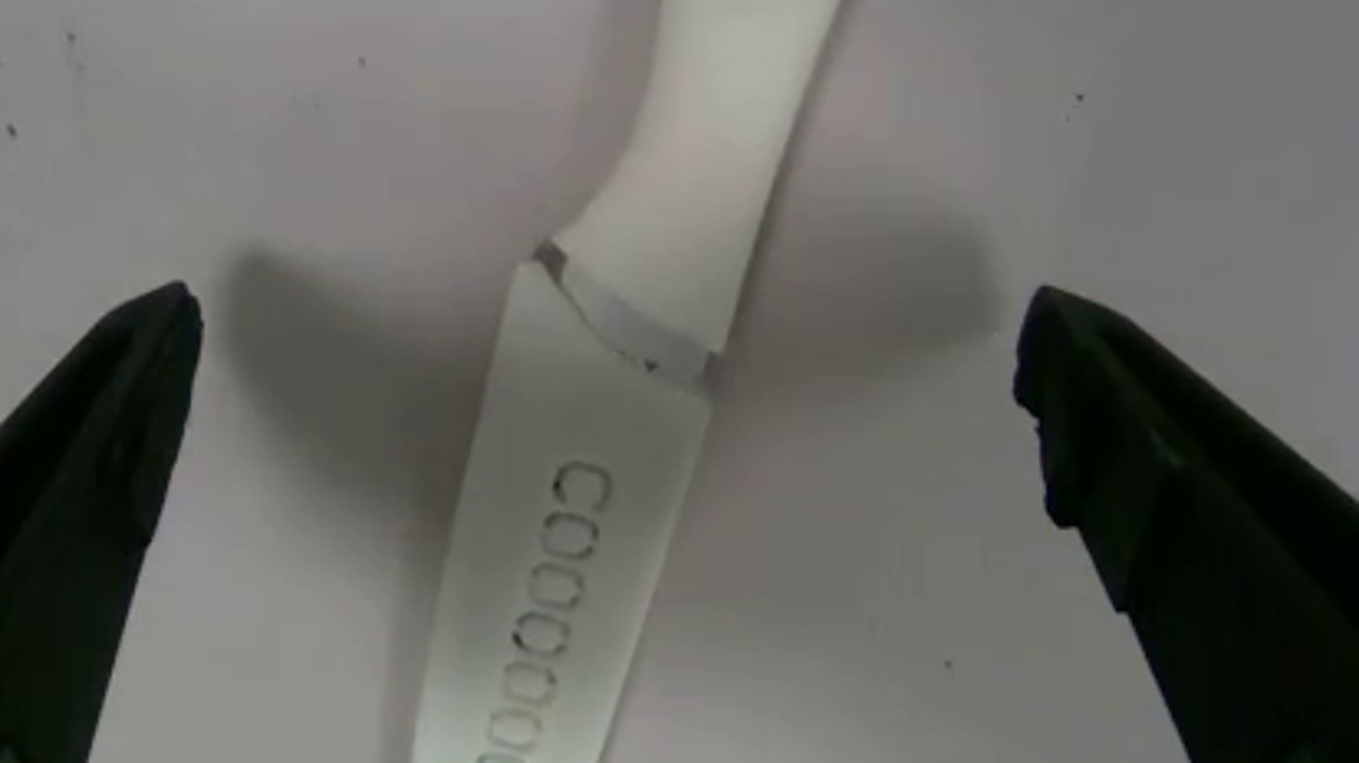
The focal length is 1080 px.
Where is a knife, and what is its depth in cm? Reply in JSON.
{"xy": [623, 294], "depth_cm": 11.7}
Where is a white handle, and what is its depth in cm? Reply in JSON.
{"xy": [659, 241], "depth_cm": 11.4}
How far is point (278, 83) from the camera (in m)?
0.12
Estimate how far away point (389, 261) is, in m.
0.12
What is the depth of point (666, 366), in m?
0.12
